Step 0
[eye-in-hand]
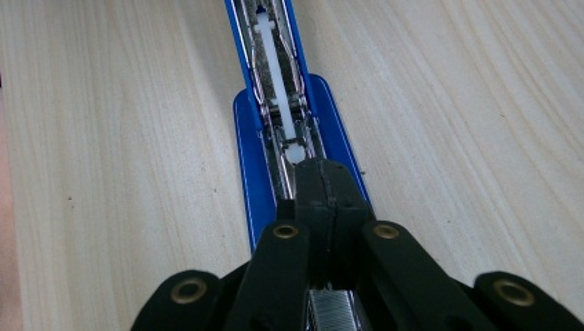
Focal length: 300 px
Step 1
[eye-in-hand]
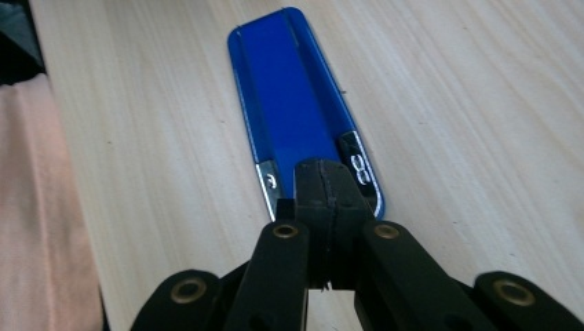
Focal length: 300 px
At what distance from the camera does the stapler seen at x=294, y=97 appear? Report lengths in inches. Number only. 6.2
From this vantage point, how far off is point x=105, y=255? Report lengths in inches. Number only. 6.8
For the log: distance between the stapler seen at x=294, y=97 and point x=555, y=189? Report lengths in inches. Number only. 5.3
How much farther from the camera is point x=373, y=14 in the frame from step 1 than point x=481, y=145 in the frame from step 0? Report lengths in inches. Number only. 1.3
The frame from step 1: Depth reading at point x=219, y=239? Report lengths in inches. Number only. 6.4
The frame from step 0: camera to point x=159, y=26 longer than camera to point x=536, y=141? Yes.
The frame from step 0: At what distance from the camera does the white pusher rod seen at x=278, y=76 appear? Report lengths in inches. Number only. 4.9
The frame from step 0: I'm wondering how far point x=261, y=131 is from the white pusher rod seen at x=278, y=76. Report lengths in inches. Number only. 1.0
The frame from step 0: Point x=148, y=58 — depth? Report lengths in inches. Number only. 6.7
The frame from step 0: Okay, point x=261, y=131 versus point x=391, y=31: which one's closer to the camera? point x=261, y=131
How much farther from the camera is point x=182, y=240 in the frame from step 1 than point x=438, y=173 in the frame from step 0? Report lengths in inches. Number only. 1.0
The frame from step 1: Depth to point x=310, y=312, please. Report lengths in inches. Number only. 5.8
